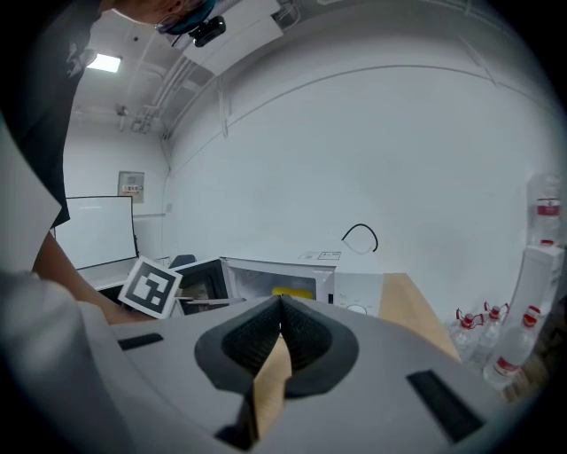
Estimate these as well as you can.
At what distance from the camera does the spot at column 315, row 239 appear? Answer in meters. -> The depth is 0.799 meters.
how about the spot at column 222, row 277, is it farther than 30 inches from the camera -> No
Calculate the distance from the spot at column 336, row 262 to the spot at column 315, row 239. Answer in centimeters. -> I get 56.9 centimeters.
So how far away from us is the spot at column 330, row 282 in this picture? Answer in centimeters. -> Looks like 23.3 centimeters.
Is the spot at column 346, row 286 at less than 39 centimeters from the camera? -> Yes
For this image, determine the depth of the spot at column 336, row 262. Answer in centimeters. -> 23.9 centimeters.
